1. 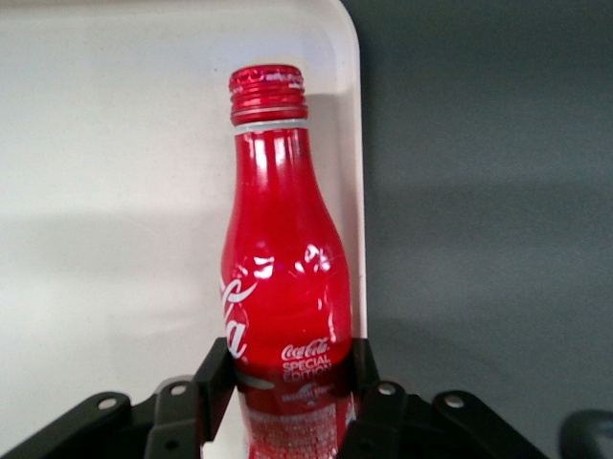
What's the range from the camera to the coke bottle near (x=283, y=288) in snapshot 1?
0.122 metres.
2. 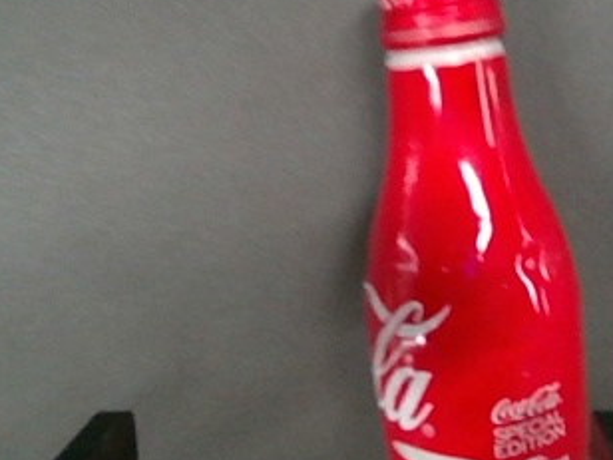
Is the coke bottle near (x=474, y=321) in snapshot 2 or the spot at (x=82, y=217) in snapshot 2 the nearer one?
The coke bottle near (x=474, y=321) in snapshot 2.
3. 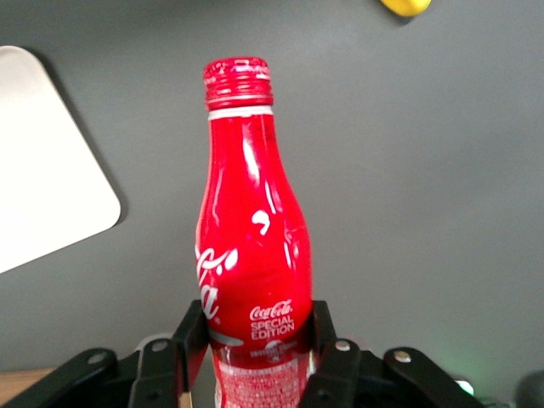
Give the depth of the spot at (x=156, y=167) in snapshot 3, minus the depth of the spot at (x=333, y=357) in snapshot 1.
0.353 metres.
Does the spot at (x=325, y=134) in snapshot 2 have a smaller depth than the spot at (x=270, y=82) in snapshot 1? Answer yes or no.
No.
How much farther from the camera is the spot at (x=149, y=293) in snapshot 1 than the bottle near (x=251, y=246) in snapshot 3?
0.058 metres.
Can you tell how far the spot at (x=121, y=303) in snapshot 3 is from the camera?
0.535 metres.
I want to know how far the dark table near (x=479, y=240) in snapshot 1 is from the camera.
0.179 metres.
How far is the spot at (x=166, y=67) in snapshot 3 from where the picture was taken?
0.451 metres.
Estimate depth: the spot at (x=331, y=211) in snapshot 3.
0.532 metres.
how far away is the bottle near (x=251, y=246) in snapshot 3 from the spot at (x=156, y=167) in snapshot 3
0.403 metres.
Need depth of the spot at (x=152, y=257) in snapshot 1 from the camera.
0.180 metres.
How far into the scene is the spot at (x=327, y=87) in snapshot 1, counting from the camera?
0.167 metres.
